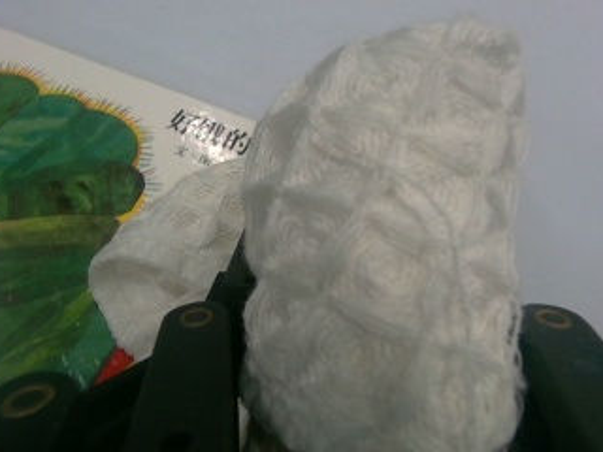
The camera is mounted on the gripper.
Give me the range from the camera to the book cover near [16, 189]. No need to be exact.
12 cm

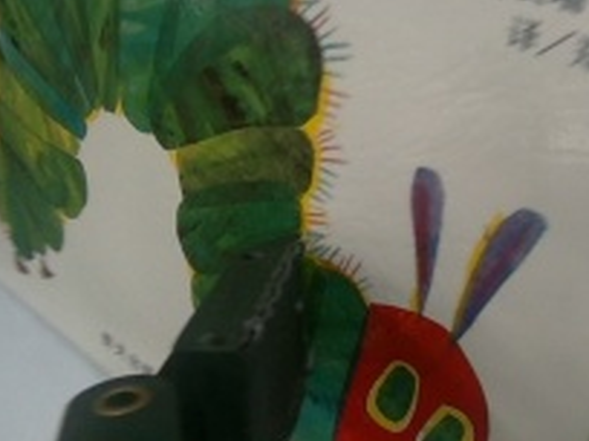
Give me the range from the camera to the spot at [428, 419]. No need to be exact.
8 cm

